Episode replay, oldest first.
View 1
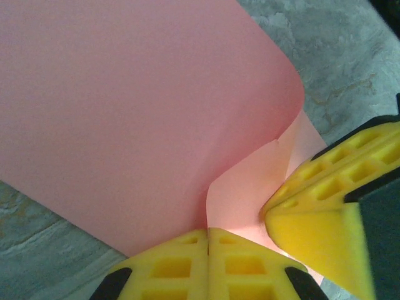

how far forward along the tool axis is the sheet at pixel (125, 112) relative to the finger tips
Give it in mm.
8 mm
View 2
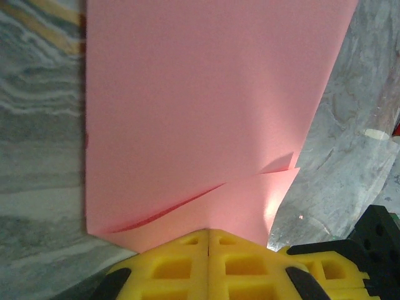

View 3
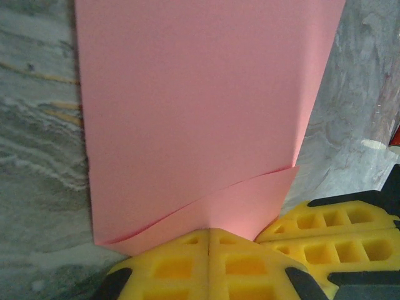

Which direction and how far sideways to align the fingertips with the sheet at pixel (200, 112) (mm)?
left: 2 mm
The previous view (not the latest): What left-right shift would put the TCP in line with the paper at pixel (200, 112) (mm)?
left: 2 mm
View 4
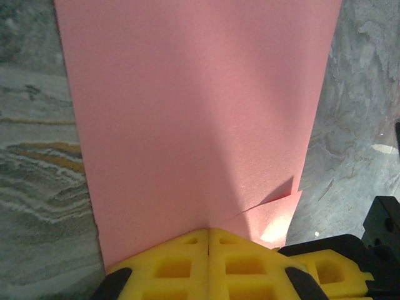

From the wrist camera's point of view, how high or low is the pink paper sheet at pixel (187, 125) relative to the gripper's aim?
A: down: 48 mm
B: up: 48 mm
B
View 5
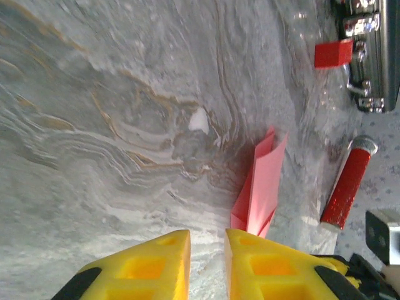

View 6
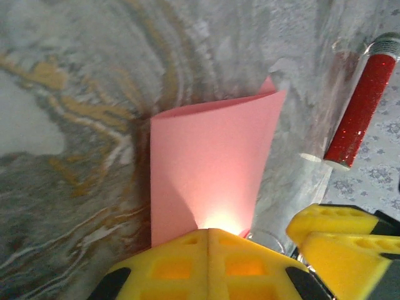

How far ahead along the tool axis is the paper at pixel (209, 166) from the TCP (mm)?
16 mm
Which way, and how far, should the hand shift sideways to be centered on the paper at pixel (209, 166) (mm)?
right: 1 mm
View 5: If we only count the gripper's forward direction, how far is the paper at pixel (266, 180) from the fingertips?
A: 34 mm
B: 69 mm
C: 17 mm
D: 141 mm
D
